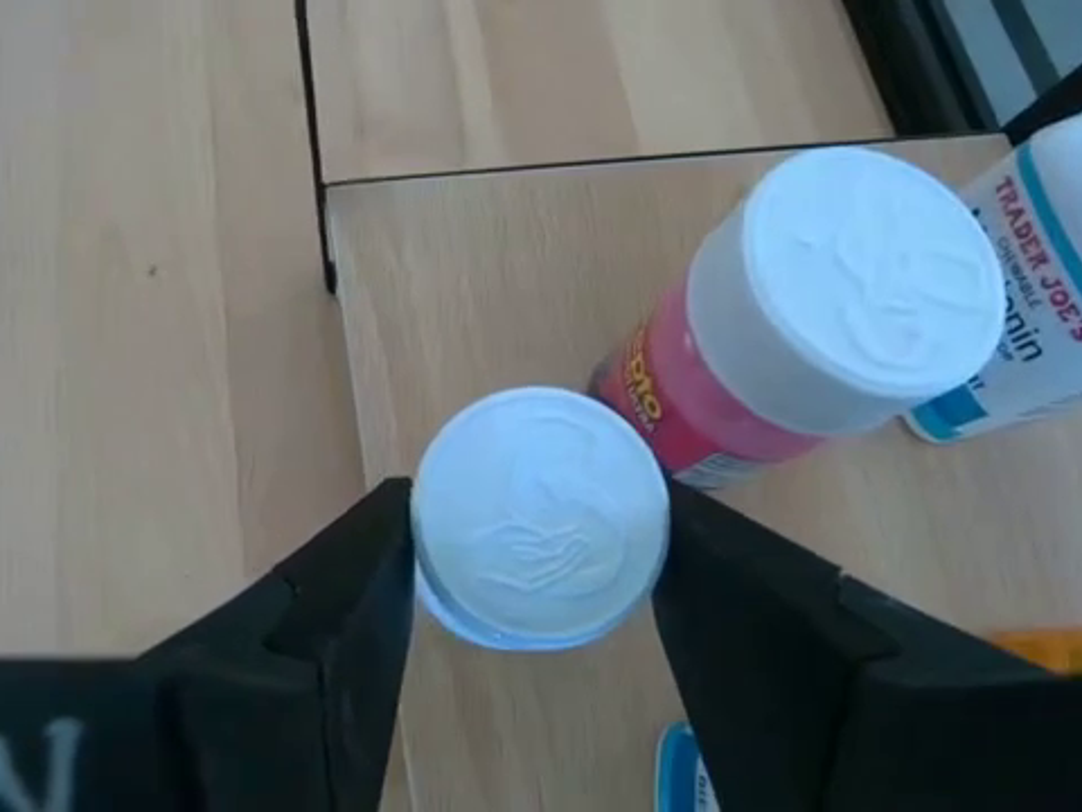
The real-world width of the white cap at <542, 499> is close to 0.033 m.
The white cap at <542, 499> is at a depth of 0.096 m.
